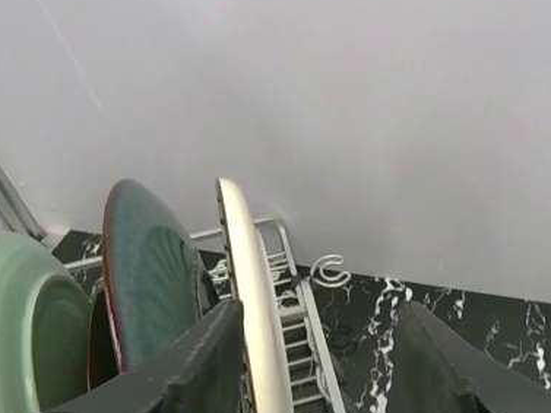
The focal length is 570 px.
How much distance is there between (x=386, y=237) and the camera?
0.678m

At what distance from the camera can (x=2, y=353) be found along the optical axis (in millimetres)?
284

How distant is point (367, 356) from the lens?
0.644 meters

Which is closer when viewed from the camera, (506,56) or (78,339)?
(78,339)

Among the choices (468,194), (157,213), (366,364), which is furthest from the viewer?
(366,364)

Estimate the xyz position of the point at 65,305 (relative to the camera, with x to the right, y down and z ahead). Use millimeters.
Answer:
(-129, 62, 362)

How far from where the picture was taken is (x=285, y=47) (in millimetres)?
554

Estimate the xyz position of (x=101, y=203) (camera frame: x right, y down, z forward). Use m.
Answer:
(-0.242, -0.003, 0.827)

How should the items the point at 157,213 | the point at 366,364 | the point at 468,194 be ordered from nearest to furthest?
the point at 157,213 < the point at 468,194 < the point at 366,364

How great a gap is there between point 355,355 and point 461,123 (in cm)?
28.7

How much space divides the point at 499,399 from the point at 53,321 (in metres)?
0.308

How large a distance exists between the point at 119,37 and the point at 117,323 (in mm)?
441

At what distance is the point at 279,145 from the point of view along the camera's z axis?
2.093 ft

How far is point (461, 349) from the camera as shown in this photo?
0.340 ft

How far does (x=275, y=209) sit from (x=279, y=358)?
452mm

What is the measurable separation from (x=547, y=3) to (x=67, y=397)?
443 millimetres

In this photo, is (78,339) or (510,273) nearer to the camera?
(78,339)

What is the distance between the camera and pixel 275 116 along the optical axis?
24.13 inches

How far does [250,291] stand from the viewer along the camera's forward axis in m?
0.261

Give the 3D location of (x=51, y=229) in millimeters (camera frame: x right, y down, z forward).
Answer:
(-347, 38, 923)

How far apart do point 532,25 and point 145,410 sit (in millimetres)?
476

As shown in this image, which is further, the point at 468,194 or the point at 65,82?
the point at 65,82

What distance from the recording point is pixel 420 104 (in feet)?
1.779
